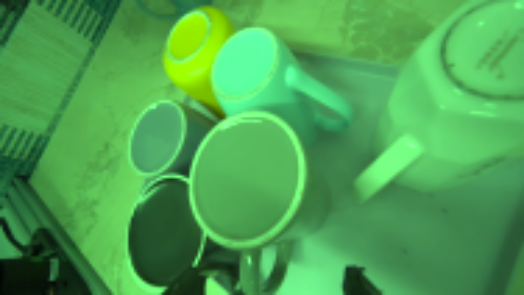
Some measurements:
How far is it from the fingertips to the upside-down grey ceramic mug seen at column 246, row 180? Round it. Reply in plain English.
Looks like 5 centimeters.
